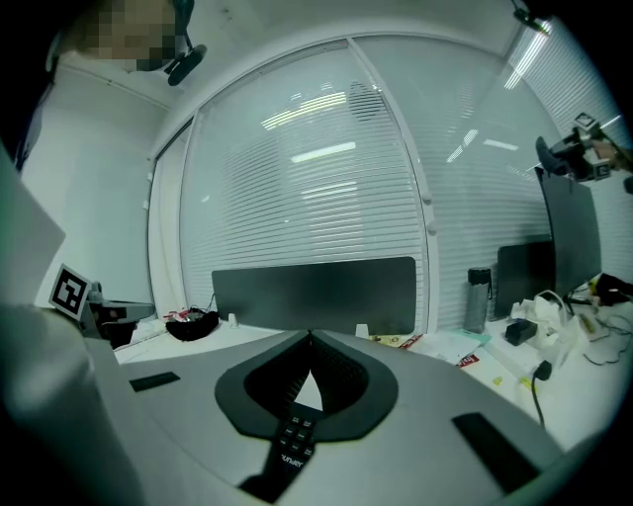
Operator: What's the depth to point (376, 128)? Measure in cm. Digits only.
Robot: 42.6
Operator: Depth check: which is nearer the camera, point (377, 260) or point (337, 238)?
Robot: point (377, 260)
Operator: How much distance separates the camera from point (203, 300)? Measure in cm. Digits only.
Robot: 70.7
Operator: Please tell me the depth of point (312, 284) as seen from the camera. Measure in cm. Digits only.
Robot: 46.3
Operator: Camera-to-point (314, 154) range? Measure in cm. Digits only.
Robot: 50.4
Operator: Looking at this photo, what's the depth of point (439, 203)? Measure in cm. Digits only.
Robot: 36.9
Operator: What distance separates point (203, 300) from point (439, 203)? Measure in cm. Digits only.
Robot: 113.9
